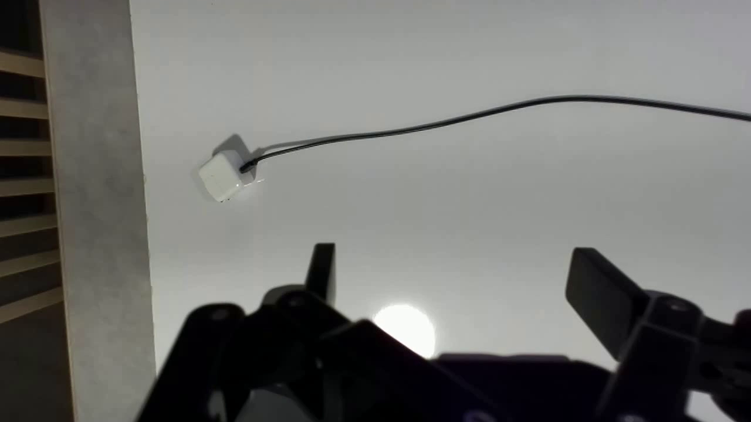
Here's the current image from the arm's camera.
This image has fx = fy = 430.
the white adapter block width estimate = 5 cm
